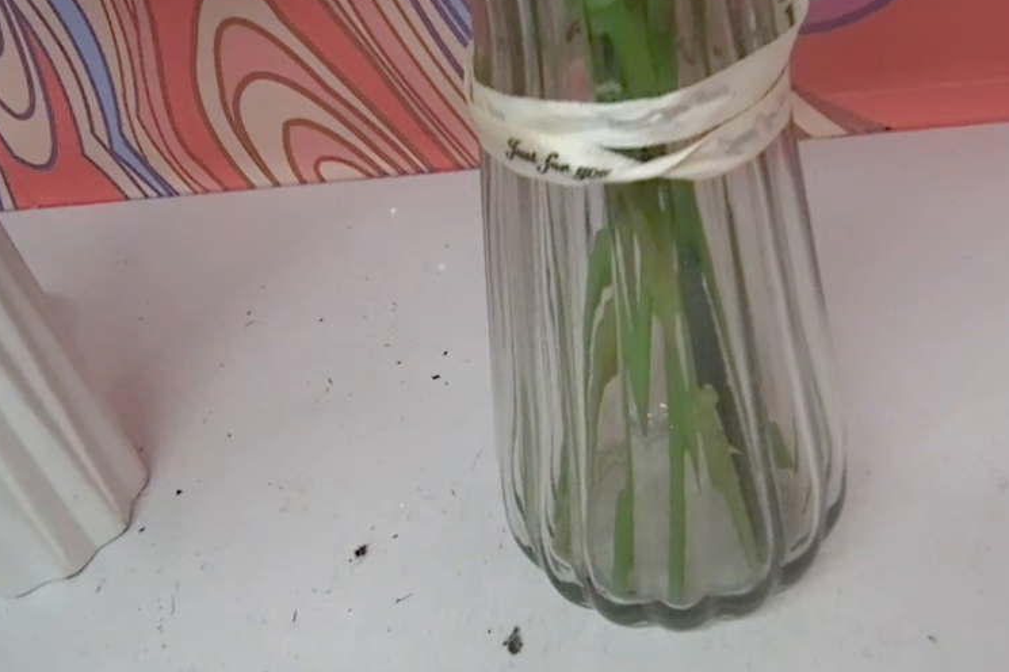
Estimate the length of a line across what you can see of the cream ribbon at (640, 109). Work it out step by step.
Actual span ≈ 6.5 cm
Opposite edges: (483, 149), (788, 73)
Span in pixels = √((788 - 483)² + (149 - 73)²) = 314 px
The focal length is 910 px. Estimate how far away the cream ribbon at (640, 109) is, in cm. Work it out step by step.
Depth = focal length × actual span / span in pixels = 910 × 6.5 / 314 = 18.8 cm
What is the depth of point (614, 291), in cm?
21.0
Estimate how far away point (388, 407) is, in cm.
37.6
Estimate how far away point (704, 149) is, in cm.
18.6
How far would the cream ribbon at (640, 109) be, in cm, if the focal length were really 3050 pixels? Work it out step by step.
Depth = focal length × actual span / span in pixels = 3050 × 6.5 / 314 = 63.1 cm
